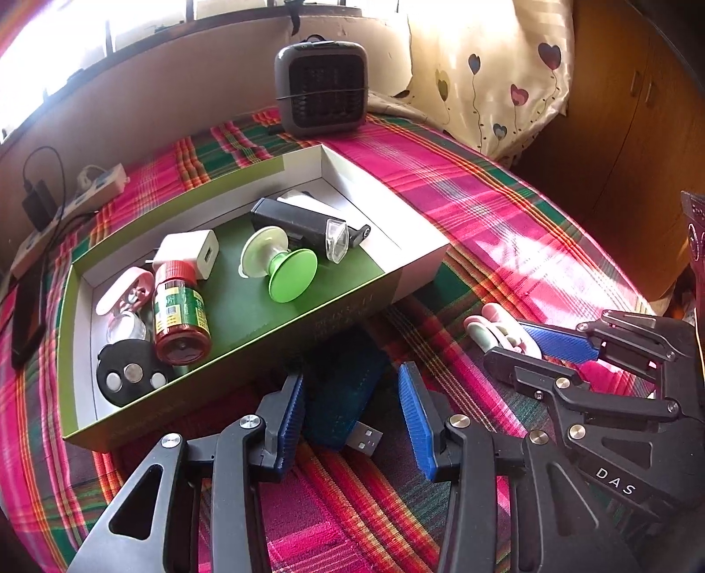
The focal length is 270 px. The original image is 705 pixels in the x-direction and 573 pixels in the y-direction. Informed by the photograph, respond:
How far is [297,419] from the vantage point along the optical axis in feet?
0.294

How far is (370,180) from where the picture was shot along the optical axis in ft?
0.574

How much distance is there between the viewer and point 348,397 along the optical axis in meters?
0.123

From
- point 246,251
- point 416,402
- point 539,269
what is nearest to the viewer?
point 416,402

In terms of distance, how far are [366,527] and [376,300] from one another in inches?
4.47

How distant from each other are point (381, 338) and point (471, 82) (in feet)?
1.733

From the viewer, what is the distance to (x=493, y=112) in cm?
38.0

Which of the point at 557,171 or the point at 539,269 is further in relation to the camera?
the point at 557,171

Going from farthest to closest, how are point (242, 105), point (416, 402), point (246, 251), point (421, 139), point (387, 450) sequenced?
point (242, 105) > point (421, 139) > point (246, 251) > point (387, 450) > point (416, 402)

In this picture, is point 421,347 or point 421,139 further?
point 421,139

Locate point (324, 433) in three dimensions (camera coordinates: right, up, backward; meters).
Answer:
(-0.012, -0.060, -0.112)

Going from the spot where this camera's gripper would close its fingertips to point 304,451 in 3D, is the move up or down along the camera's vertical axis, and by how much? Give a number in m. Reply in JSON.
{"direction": "down", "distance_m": 0.035}

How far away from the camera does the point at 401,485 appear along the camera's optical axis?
0.102 meters

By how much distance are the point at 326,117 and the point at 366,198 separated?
185 mm

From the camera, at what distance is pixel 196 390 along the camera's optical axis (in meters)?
0.101

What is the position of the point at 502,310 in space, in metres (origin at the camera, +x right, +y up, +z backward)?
(0.088, -0.006, -0.142)

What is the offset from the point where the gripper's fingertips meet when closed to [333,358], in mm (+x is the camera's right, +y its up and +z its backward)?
(-9, 5, -8)

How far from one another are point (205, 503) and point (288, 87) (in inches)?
14.90

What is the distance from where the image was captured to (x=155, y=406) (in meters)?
0.090

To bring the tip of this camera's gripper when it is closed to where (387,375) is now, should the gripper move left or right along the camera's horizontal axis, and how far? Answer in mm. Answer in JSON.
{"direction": "right", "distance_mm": 18}

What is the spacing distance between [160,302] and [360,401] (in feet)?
0.368

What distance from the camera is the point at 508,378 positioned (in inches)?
4.74

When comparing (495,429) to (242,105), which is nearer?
(495,429)

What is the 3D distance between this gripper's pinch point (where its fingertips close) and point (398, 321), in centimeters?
4.1

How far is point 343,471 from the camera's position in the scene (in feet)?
0.347

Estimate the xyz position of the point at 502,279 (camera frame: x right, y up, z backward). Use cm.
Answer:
(10.9, 1.5, -17.4)

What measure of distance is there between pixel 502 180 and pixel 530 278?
0.160m
